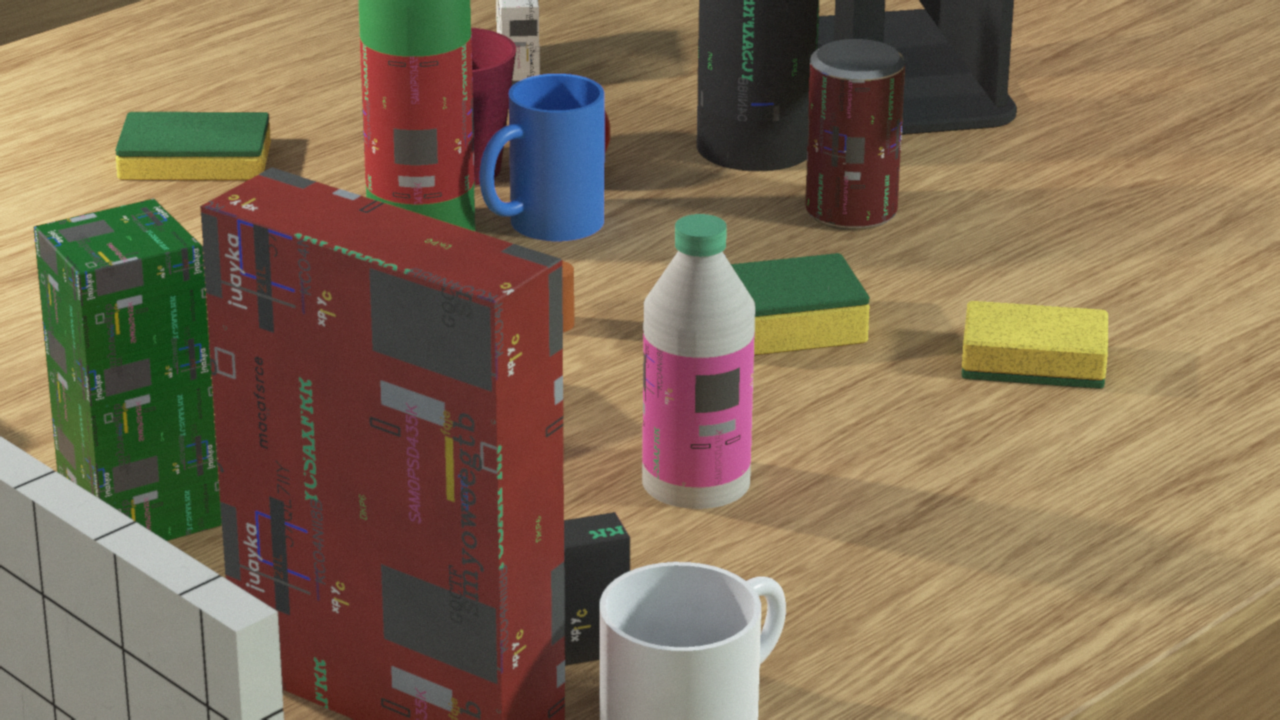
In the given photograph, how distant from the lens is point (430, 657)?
1.610 meters

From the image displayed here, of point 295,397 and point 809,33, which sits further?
point 809,33

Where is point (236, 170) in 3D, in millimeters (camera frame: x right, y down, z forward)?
(-293, -138, 2252)

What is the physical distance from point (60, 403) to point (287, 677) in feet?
0.792

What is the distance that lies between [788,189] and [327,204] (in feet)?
2.396

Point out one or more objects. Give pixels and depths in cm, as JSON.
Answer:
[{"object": "box", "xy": [131, 364], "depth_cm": 175.8}, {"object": "mug", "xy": [685, 620], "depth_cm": 167.3}]

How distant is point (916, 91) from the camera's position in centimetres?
238.3

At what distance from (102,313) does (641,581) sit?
1.128 feet

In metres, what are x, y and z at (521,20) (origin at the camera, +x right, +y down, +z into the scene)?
(-0.091, -0.260, 2.371)

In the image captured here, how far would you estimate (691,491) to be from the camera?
1854 mm

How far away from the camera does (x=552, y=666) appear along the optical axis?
162.6 cm

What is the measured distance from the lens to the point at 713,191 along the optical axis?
7.373 ft

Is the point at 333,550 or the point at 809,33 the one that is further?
the point at 809,33

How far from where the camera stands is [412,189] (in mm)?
2128

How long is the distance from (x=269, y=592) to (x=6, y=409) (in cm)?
37.1

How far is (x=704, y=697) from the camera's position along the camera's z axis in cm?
160.1

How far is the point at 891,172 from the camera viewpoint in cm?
218.0

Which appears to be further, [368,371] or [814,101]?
[814,101]
